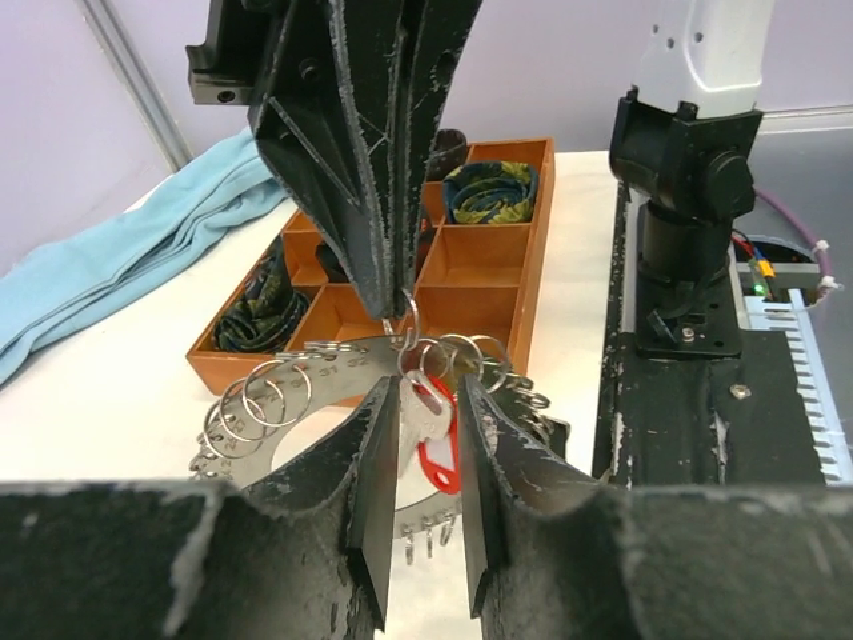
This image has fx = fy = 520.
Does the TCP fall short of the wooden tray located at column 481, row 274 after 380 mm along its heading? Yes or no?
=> no
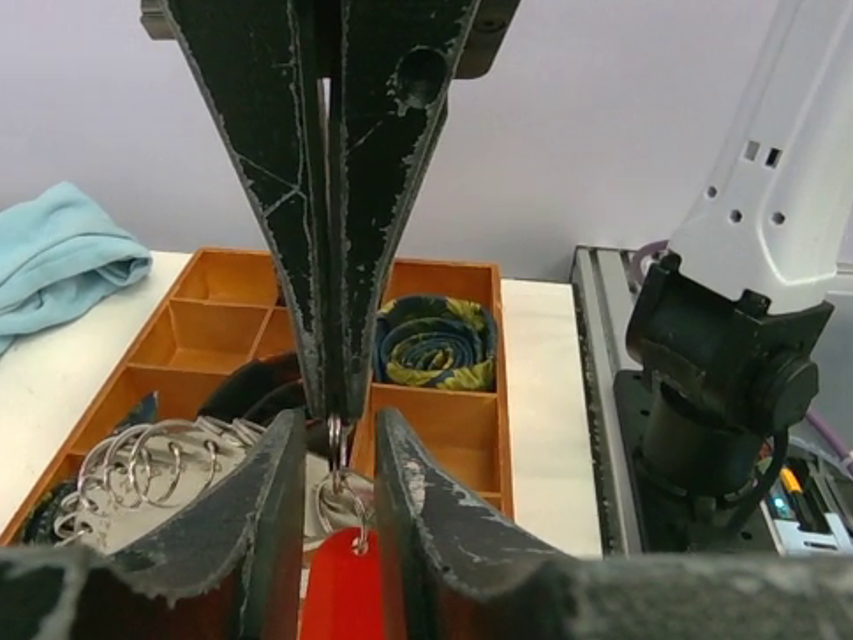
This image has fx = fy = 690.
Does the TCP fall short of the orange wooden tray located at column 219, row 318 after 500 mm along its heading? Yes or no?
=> no
